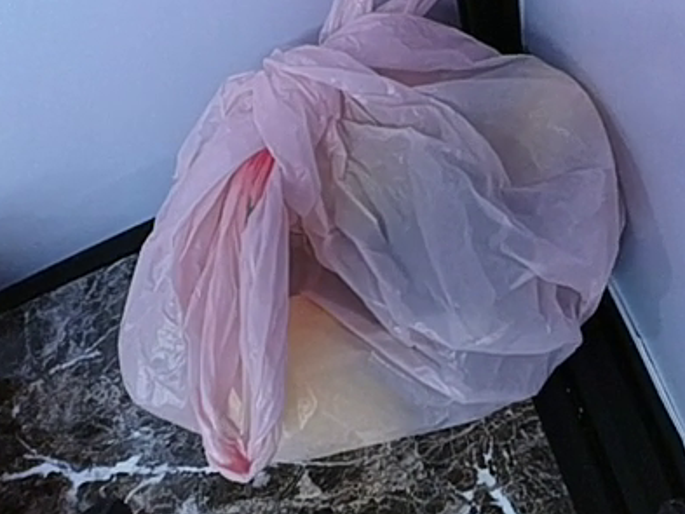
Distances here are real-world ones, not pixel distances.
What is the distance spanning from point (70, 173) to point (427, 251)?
266mm

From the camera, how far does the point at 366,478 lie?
0.29 m

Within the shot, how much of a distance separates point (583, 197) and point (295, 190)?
0.12 m

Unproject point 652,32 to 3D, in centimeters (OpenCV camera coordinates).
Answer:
(11.0, -8.1, 18.3)

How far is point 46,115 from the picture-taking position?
325mm

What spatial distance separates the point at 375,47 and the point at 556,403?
19.6 centimetres

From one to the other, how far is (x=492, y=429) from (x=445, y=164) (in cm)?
14.3

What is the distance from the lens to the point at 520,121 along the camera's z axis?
0.25m

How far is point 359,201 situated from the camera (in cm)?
23.6

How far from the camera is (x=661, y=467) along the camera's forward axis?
0.853ft

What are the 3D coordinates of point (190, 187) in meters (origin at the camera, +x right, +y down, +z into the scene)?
(-0.062, -0.028, 0.239)

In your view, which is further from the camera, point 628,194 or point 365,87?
point 628,194

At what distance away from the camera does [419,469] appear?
28.8 cm

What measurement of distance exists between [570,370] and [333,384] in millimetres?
129

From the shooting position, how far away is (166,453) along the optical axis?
0.33 meters

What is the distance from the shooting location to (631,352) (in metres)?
0.29

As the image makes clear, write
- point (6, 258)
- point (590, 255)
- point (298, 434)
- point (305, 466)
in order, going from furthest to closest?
point (6, 258), point (305, 466), point (298, 434), point (590, 255)

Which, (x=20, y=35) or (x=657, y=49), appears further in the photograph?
(x=20, y=35)

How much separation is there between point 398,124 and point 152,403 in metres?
0.17

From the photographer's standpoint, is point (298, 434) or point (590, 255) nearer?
point (590, 255)

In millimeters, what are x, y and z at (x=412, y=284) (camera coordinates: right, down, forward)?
(27, 11, 227)

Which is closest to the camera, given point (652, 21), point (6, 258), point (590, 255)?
point (652, 21)

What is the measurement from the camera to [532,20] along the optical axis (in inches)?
12.01
